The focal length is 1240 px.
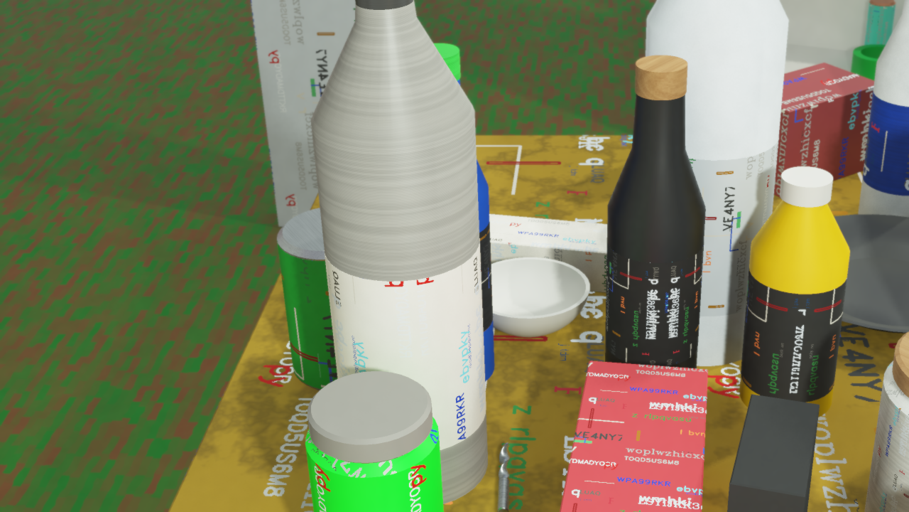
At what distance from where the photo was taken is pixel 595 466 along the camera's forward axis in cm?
65.5

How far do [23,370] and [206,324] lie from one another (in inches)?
12.71

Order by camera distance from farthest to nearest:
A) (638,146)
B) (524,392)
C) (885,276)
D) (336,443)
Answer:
(885,276) > (524,392) > (638,146) > (336,443)

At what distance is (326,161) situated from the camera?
649mm

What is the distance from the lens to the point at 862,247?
0.979m

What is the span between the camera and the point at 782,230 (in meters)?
0.750

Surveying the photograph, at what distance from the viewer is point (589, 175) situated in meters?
1.140

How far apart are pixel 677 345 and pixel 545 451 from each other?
0.107m

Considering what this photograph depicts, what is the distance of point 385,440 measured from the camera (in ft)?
1.998

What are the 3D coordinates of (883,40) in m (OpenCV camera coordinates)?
(0.898, -0.449, 2.595)

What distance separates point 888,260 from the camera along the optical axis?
38.10 inches

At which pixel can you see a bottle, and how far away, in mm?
[795,295], 753 mm

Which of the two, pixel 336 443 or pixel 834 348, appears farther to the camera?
pixel 834 348

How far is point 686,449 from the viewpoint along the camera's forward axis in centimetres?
66.4

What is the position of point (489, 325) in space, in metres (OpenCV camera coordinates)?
(0.024, 0.047, 0.839)

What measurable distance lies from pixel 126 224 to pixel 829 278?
2108mm

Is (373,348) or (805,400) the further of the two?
(805,400)

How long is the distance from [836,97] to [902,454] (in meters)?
0.495
